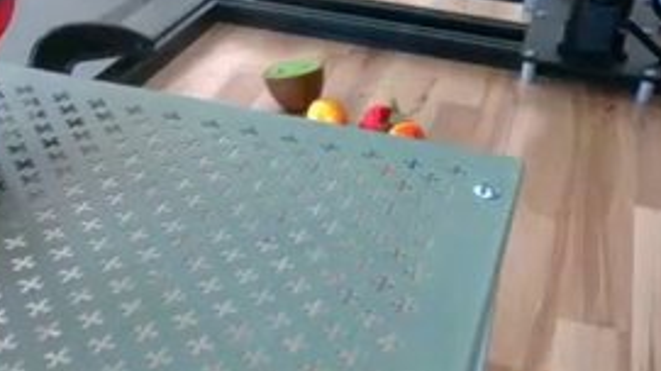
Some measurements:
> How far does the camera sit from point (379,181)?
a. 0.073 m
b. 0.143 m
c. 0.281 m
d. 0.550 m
c
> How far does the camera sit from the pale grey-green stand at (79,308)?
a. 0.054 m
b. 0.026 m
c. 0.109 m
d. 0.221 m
d
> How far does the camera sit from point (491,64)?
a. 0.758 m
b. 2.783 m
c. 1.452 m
a
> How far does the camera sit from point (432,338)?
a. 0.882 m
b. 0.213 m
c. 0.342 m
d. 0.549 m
b
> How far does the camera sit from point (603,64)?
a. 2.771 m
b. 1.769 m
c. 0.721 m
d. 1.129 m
c
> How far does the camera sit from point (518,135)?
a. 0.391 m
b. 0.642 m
b
